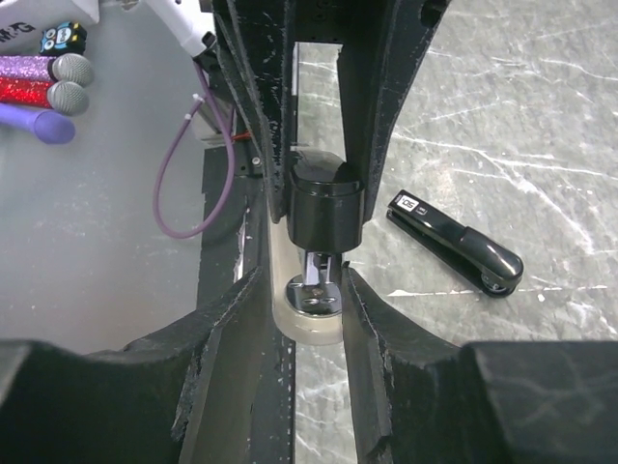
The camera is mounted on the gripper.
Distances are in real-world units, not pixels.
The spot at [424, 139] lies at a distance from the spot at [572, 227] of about 0.19 m.
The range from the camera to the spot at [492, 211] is 0.41 m.
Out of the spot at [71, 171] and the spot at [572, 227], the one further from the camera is the spot at [71, 171].
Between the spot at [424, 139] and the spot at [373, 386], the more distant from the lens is the spot at [424, 139].
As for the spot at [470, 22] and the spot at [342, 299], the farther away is the spot at [470, 22].
